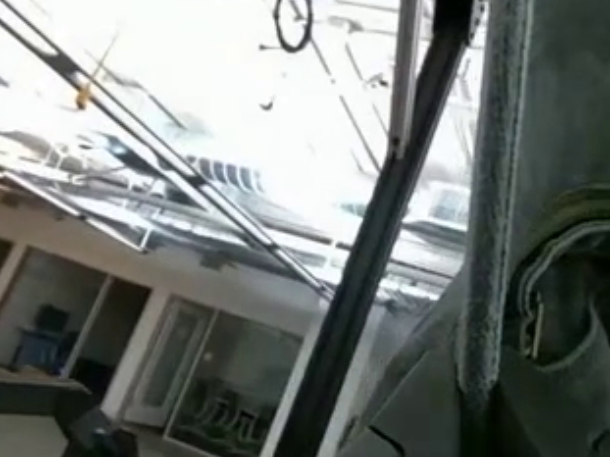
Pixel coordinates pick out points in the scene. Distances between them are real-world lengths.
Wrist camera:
Euclidean distance pixel column 422, row 428 to pixel column 507, row 173: 3.7 cm
pixel column 544, row 432–pixel column 255, row 308 distance: 596.0 cm
pixel column 255, row 308 depth (from camera): 596.5 cm
estimated depth of pixel column 507, row 173: 8.4 cm
pixel column 150, row 267 / pixel column 548, row 452 distance: 620.5 cm
